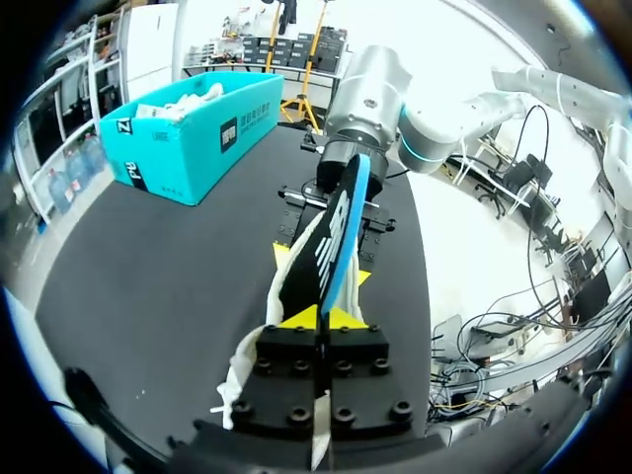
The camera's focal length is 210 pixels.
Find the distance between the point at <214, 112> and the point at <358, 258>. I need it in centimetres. 30.1 cm
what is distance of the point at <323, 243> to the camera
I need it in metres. 0.128 m
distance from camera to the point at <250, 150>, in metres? 0.446 m
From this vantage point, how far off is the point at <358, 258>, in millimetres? 239 mm
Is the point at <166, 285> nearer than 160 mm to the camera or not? nope
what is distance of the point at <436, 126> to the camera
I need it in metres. 0.232 m
